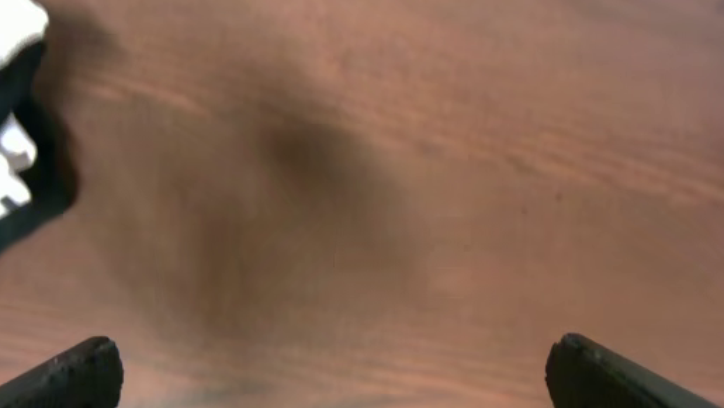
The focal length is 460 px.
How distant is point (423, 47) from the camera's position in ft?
1.324

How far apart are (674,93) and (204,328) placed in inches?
19.30

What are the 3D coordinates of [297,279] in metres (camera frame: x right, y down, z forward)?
(-0.044, 0.051, 0.309)

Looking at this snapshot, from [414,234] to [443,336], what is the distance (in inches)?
2.97

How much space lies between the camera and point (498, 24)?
436 mm

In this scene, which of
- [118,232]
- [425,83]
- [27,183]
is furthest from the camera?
[425,83]

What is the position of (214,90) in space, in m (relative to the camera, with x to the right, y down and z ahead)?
(-0.111, -0.085, 0.337)

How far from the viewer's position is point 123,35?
1.089 feet

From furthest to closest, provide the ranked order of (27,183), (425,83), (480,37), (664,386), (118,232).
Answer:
(480,37)
(425,83)
(118,232)
(27,183)
(664,386)

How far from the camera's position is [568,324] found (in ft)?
1.163

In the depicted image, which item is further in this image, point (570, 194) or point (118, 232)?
point (570, 194)

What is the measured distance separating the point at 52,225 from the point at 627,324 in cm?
42.2

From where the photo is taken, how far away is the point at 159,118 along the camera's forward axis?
1.045 feet

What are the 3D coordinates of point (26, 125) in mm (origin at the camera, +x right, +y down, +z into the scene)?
(-204, -47, 264)

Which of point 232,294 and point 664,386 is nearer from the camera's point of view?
point 664,386

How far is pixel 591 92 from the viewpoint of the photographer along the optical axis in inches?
17.33

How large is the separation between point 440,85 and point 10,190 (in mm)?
316

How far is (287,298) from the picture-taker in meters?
0.304

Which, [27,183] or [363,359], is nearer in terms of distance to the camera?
[27,183]

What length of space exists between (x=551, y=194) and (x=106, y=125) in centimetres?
34.9

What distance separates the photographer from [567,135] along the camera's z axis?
41.5 cm

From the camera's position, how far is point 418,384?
12.18 inches

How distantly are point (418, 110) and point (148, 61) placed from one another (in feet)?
0.702
